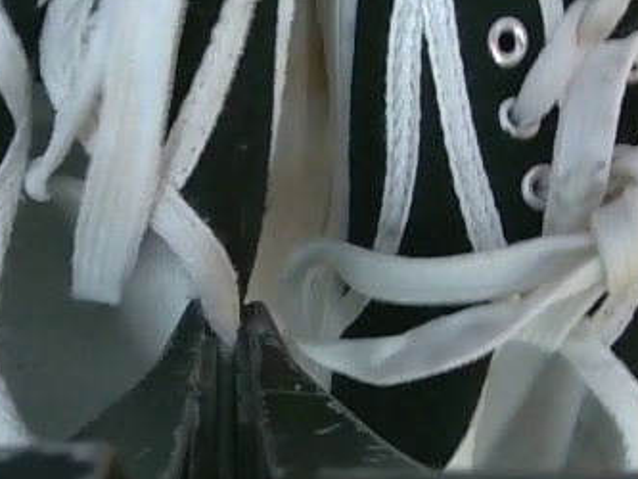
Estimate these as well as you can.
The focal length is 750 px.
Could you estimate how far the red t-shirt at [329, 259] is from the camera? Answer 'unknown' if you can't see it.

unknown

Looking at this photo, what's the depth of the surface at [18, 386]?

approx. 0.134 m

Find any black-and-white sneakers and give the pixel. Answer 'unknown' if you can't see it.

[428, 14]

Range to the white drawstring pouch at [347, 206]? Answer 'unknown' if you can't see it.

unknown

